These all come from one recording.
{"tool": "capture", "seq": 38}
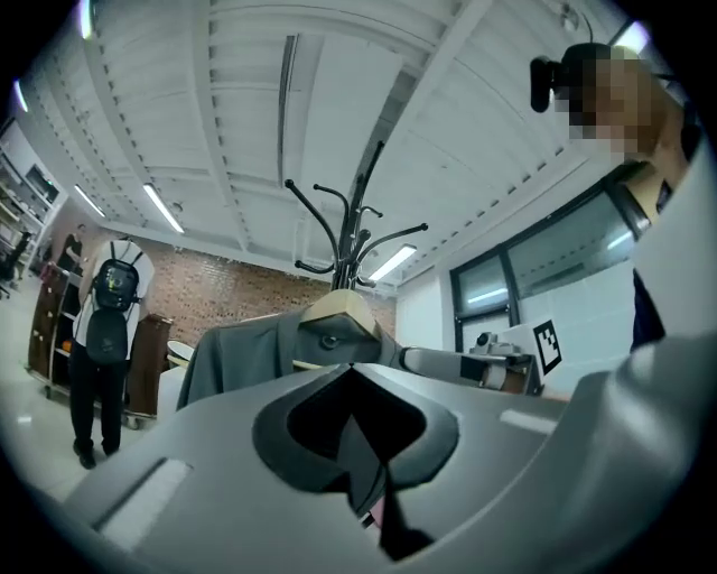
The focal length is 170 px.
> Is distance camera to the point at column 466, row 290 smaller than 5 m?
Yes.
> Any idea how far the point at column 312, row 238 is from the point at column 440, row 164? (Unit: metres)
2.15
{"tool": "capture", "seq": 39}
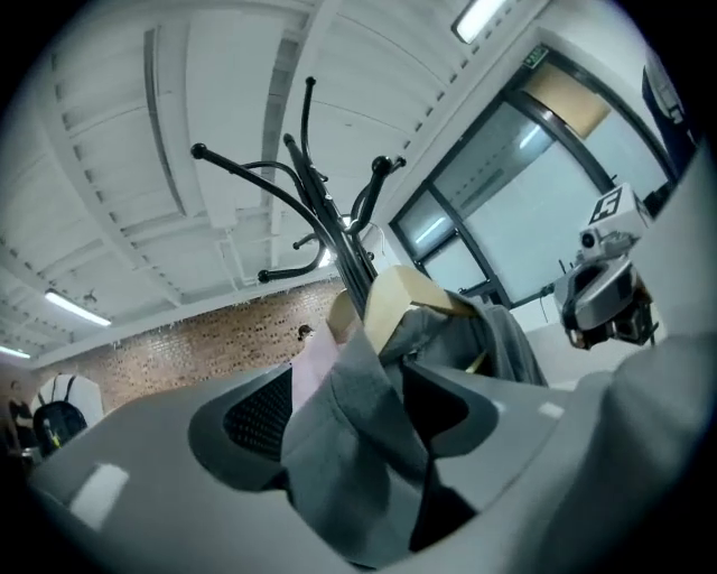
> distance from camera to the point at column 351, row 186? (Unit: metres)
2.12
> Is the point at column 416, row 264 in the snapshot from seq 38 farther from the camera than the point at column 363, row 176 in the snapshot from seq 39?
Yes.
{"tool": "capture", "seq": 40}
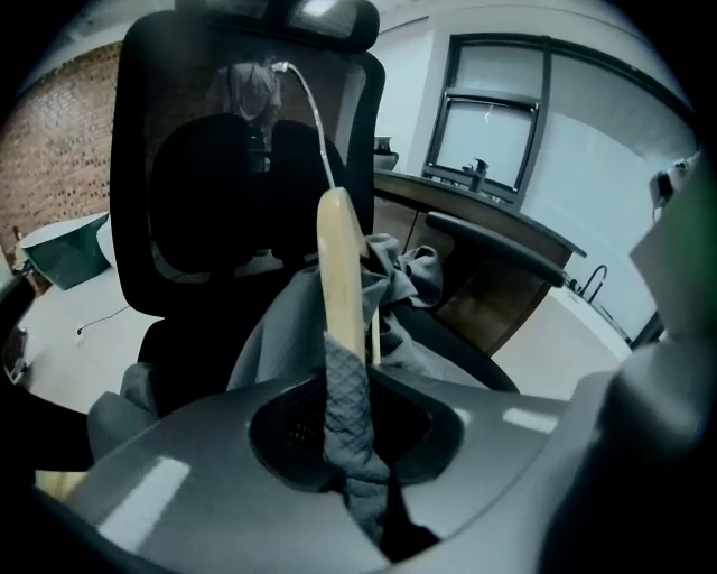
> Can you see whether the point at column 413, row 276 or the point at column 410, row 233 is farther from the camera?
point at column 410, row 233
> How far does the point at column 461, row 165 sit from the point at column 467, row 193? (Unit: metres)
1.48
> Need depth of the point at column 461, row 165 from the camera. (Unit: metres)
1.24
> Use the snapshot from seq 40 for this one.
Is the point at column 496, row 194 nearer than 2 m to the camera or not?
Yes.
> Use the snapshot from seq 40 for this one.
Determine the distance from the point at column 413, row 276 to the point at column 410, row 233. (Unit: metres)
0.23
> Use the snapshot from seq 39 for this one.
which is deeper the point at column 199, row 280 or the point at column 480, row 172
point at column 199, row 280
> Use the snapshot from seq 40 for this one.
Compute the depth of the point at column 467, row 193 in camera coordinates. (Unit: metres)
0.32
